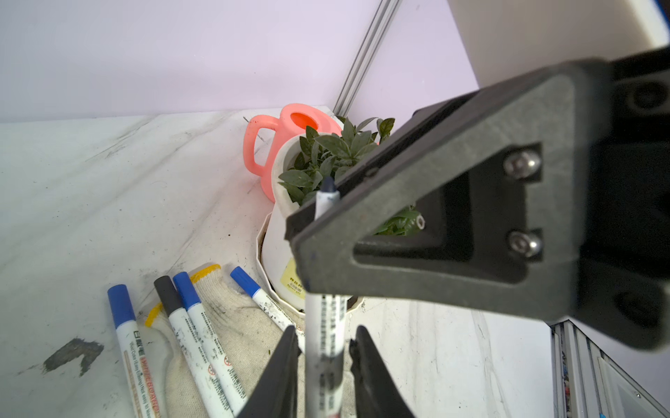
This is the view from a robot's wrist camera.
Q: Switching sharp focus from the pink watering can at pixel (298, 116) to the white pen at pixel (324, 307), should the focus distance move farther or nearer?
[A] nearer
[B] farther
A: A
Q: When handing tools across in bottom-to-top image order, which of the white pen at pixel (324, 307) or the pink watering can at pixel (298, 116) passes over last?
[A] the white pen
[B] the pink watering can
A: B
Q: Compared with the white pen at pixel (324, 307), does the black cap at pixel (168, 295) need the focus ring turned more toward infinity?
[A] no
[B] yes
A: B
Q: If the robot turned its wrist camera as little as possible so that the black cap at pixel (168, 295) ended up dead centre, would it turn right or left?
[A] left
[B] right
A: A
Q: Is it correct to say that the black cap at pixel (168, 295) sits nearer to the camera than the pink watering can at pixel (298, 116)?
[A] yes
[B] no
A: A
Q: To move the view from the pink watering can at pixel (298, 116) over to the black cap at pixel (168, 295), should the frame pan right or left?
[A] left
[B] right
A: A
